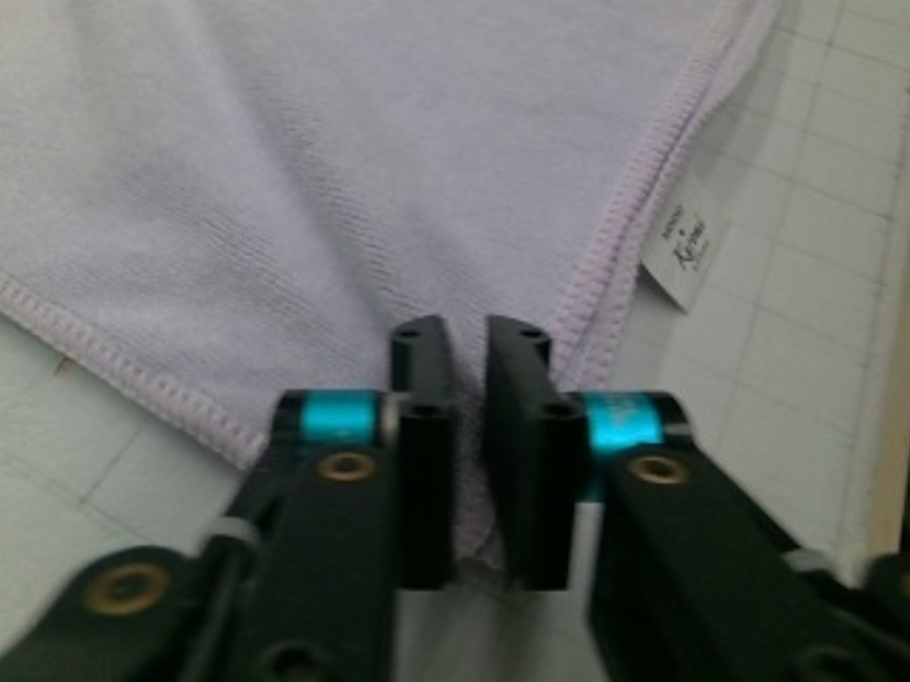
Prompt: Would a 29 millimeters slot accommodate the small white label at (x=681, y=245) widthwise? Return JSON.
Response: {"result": true}

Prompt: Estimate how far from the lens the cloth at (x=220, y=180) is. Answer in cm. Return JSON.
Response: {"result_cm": 13.4}

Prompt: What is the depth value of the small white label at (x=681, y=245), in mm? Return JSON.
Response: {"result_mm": 136}

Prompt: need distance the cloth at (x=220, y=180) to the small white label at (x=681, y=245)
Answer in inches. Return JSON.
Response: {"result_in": 4.0}

